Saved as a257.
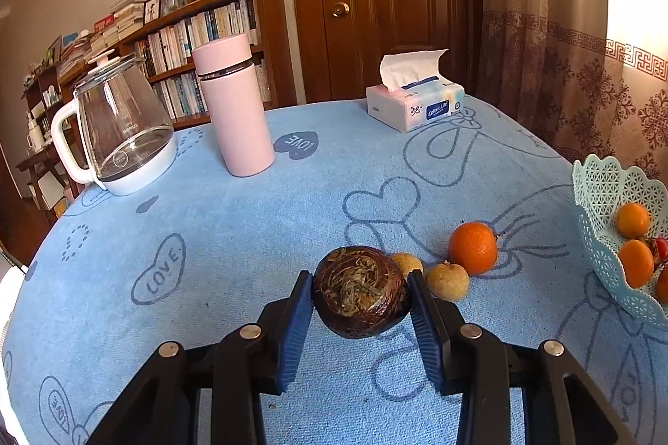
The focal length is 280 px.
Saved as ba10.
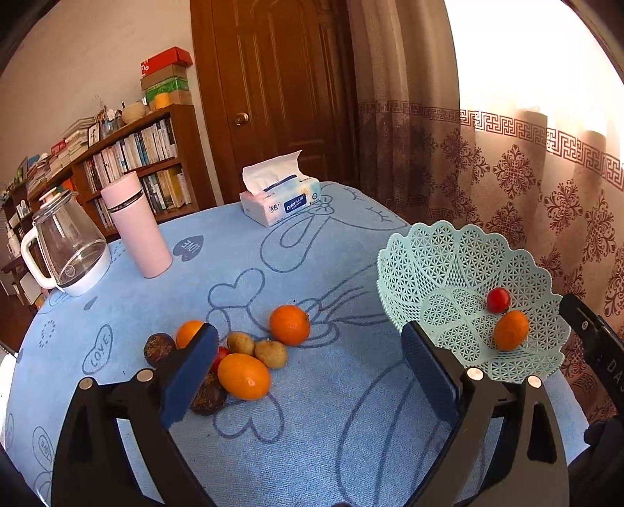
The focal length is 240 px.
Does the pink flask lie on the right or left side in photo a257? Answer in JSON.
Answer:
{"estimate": "left"}
